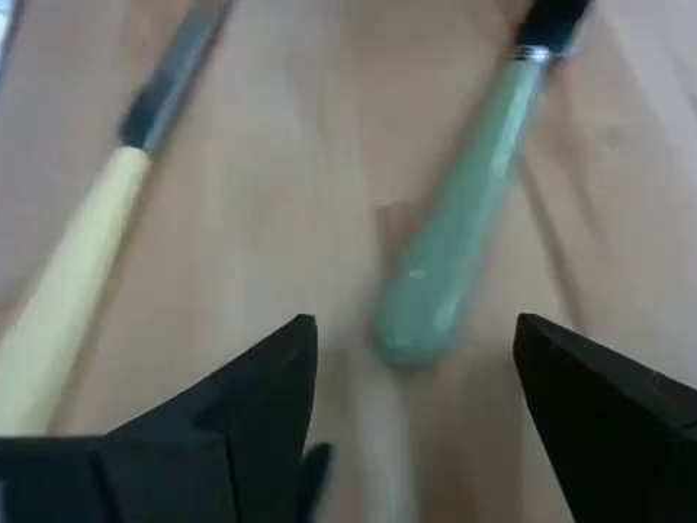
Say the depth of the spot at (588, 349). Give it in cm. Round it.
8
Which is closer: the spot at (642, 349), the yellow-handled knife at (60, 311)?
spot at (642, 349)
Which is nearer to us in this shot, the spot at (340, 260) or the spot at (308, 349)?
spot at (308, 349)
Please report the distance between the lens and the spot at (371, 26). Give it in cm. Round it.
17
